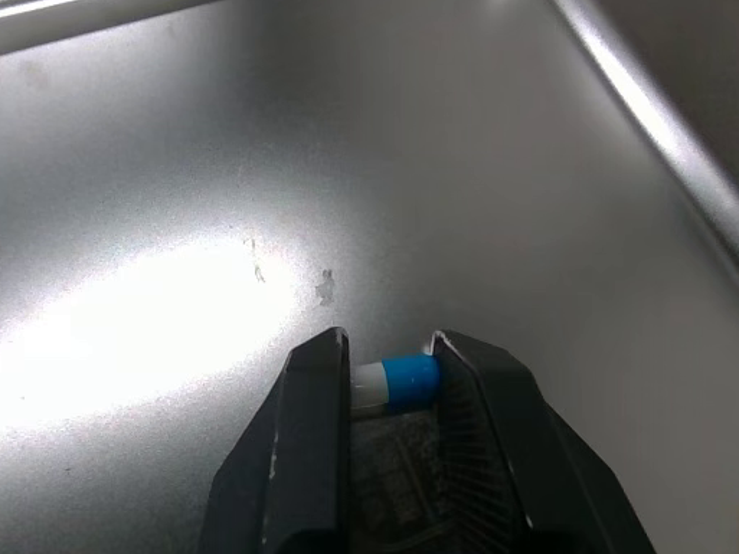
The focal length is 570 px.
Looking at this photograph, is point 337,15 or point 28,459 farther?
point 337,15

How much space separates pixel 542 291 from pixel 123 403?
0.274 feet

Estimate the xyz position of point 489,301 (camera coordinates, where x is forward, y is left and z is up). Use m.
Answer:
(0.113, -0.024, -0.005)

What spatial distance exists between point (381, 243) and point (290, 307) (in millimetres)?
23

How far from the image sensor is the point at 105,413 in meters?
0.095

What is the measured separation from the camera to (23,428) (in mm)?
92

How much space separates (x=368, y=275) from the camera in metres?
0.112

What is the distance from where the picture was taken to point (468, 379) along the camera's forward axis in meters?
0.079

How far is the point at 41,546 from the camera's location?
0.280 ft

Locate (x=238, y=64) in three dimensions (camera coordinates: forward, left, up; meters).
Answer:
(0.129, 0.030, 0.049)

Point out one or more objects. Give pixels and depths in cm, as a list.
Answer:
- blue-white capsule [409,376]: 9.6 cm

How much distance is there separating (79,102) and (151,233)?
37 mm

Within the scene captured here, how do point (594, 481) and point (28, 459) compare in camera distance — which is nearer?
point (594, 481)

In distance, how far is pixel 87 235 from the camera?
0.108 meters

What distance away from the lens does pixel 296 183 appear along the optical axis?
118mm

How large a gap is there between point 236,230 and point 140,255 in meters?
0.019

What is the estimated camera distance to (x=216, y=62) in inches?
5.07

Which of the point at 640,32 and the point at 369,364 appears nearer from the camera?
the point at 369,364
